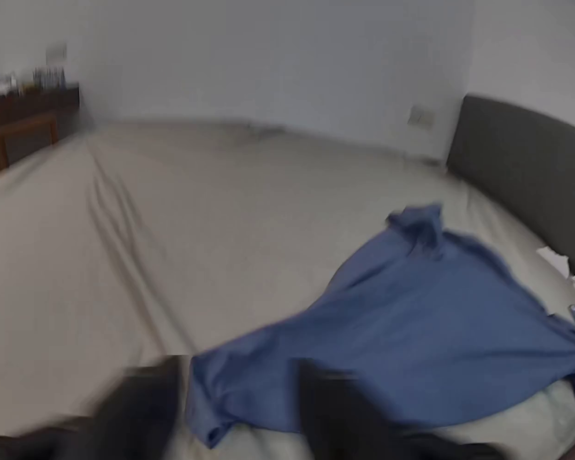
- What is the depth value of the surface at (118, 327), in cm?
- Its depth is about 20.7 cm.
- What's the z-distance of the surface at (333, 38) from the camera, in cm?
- Depth: 111.9 cm.
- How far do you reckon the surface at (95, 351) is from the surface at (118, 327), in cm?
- Just about 3.5 cm.
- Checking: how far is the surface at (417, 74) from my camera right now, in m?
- The camera is 1.224 m from the surface at (417, 74).
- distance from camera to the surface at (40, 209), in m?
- It's 0.343 m away.
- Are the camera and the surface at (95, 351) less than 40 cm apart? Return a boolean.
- True
